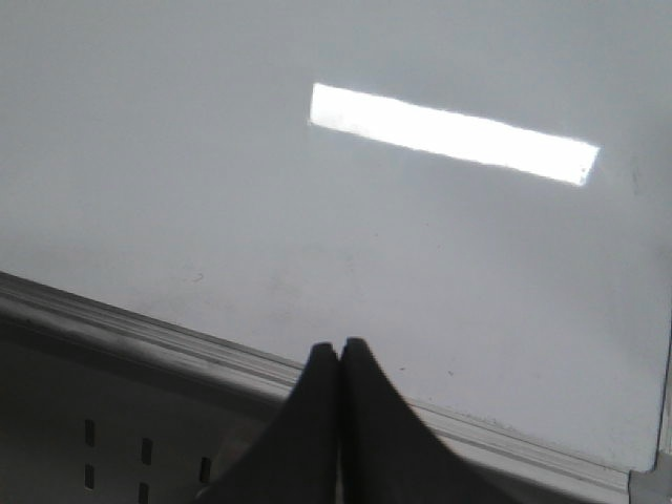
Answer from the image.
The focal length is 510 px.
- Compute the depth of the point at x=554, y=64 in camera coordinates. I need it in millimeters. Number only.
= 273
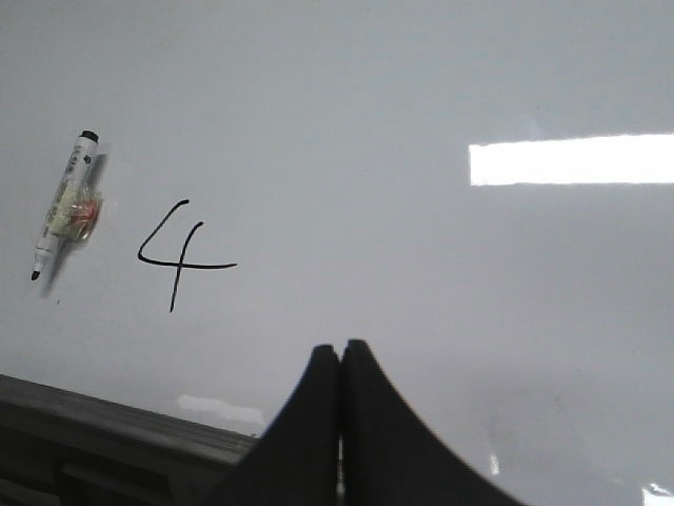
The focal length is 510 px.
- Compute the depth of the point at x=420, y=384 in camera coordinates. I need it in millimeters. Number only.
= 290
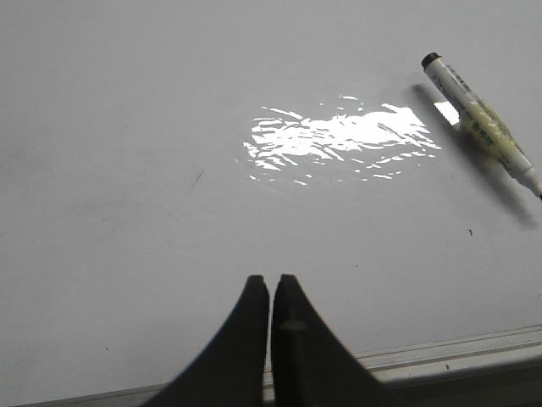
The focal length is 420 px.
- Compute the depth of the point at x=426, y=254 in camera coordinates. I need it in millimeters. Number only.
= 279
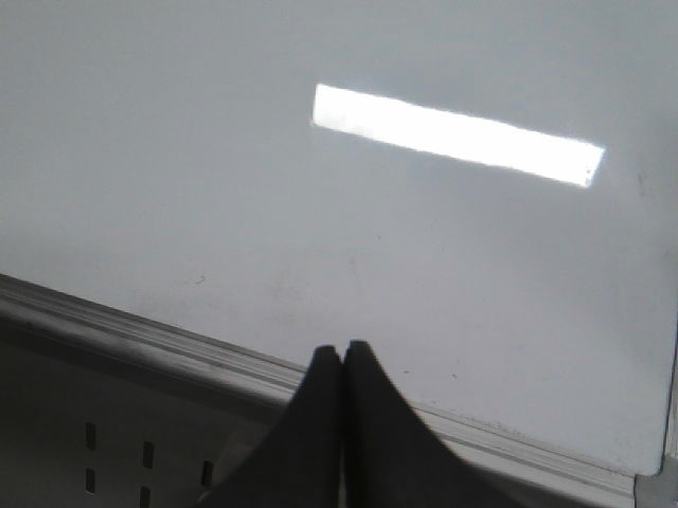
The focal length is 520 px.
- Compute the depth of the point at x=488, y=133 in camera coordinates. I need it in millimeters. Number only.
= 265
